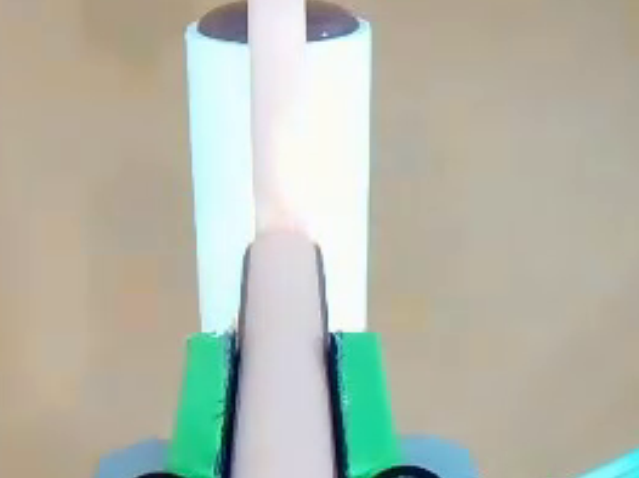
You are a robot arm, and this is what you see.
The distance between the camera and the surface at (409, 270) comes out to 46.8 cm.
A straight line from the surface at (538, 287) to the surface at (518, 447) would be 12.6 cm long.
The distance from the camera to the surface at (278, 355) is 13.7 cm.
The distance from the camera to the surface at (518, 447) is 58.0 cm.
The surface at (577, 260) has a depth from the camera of 53.1 cm.
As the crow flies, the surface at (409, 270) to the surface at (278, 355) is 33.5 cm.
